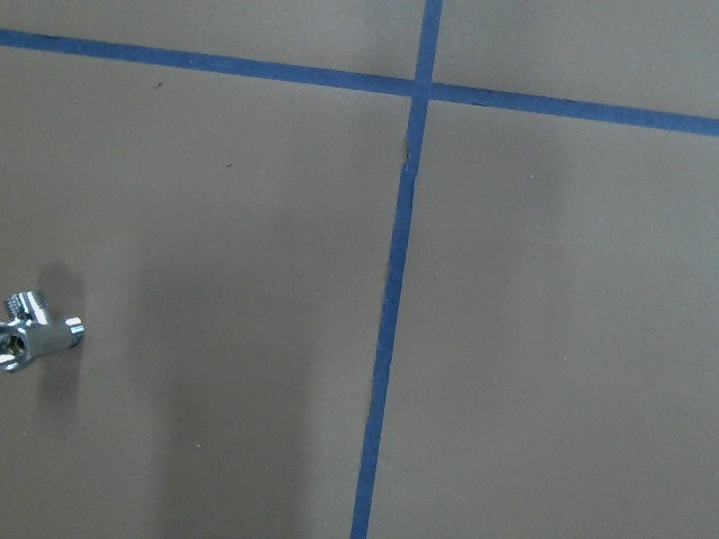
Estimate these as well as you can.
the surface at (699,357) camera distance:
31.2cm
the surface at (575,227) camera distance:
31.2cm
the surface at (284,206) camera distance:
31.6cm
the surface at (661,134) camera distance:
30.9cm
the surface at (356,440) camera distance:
31.9cm
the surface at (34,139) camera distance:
31.9cm
